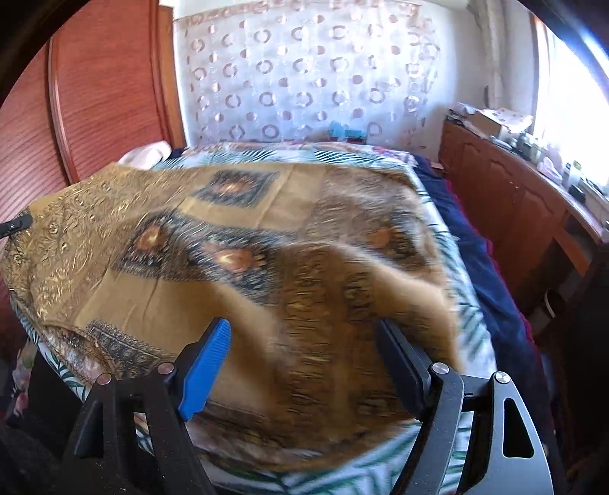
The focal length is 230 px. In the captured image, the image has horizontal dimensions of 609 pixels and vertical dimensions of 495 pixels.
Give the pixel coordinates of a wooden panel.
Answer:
(95,96)

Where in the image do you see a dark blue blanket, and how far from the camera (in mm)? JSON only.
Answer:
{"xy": [494, 289], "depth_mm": 472}

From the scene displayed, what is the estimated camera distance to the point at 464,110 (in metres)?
1.215

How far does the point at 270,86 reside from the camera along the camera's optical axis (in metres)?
1.561

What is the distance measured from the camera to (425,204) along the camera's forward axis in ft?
0.849

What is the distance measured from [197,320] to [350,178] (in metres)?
0.256

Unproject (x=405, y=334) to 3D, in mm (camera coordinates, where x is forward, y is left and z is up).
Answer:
(118, -57, -41)

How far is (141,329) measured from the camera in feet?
0.464

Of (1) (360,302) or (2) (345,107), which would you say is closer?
(1) (360,302)

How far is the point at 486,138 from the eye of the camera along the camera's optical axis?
1015 mm

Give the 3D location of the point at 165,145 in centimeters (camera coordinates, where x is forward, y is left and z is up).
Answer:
(45.3, 33.3, 27.8)

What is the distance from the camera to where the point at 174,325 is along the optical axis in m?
0.147

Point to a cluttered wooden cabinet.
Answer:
[513,213]

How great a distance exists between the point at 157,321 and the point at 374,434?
0.530 ft

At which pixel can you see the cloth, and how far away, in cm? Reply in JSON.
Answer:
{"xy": [152, 296], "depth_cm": 16.6}

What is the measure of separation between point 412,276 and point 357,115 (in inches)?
76.64

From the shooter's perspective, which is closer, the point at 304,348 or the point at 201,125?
the point at 304,348

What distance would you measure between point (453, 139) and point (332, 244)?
195.5 cm

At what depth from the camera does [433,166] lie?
169.0 cm

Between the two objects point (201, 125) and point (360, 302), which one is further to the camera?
point (201, 125)

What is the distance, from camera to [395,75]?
4.387 feet
